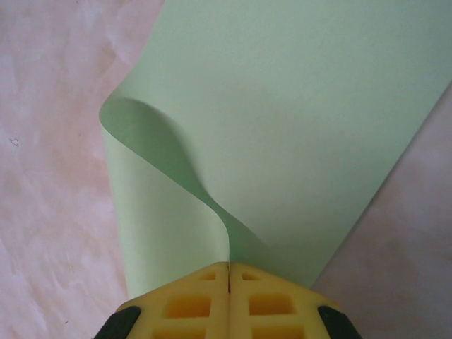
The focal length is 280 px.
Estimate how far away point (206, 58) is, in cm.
9.9
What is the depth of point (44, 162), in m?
0.134
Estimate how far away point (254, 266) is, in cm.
9.2
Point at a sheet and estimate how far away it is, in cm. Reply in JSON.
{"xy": [303, 106], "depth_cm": 8.6}
